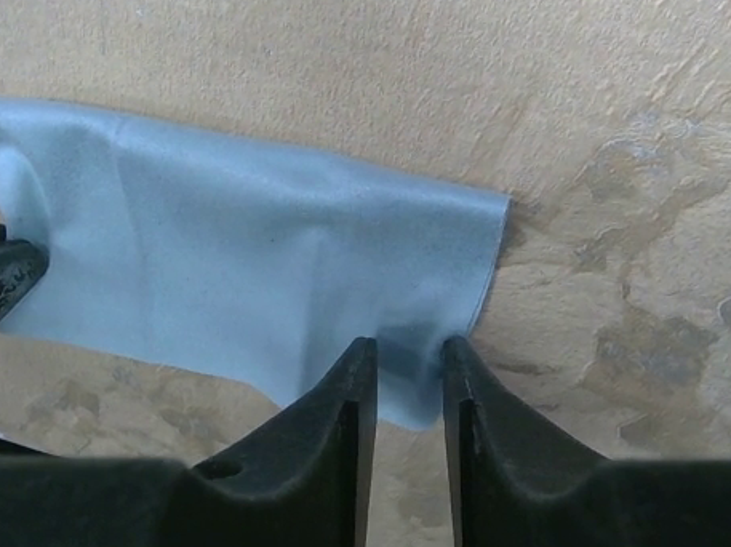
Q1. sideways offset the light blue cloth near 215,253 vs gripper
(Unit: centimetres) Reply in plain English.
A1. I need to move sideways to line up with the light blue cloth near 215,253, and the move is 4.8cm to the left.

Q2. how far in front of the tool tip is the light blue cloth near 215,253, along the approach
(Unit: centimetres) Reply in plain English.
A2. For the fingertips to be even with the light blue cloth near 215,253, the arm must advance 2.1cm.

